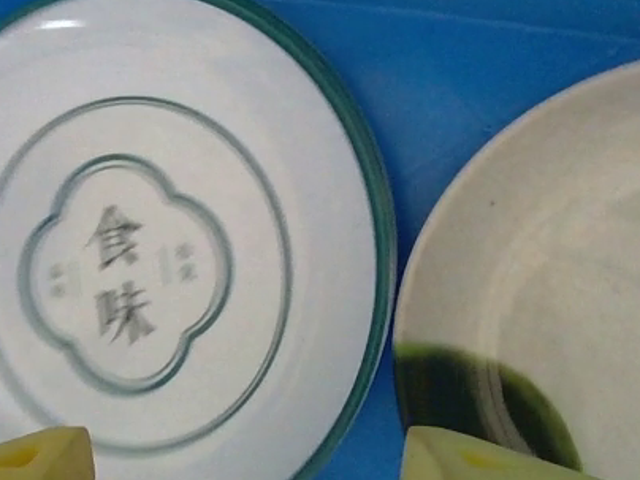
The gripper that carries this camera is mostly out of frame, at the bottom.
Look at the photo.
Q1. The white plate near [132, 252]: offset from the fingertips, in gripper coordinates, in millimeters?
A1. 37 mm to the left, then 24 mm down, then 110 mm forward

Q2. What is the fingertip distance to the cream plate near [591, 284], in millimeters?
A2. roughly 118 mm

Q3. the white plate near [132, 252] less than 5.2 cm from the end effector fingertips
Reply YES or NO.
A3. NO

